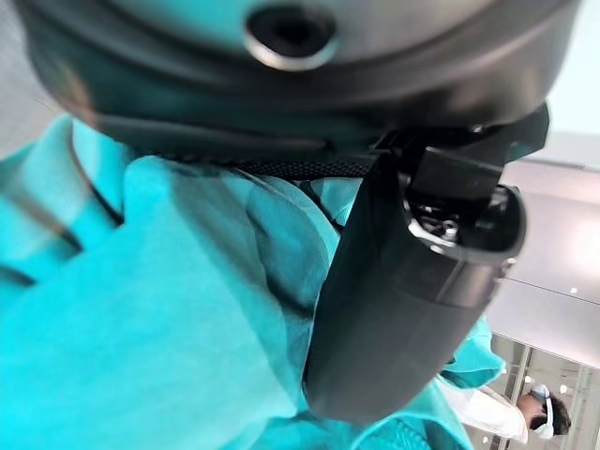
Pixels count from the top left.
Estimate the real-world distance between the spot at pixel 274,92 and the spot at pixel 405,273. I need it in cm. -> Approximately 5.3 centimetres.
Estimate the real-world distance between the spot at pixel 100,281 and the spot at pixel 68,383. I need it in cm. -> Approximately 2.9 centimetres.
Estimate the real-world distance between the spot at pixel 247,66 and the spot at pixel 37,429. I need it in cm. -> Approximately 10.6 centimetres.
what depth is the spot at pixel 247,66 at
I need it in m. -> Approximately 0.059 metres.
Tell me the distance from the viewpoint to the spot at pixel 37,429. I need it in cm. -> Approximately 7.3 centimetres.
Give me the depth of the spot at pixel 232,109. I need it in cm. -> Approximately 6.8 centimetres.
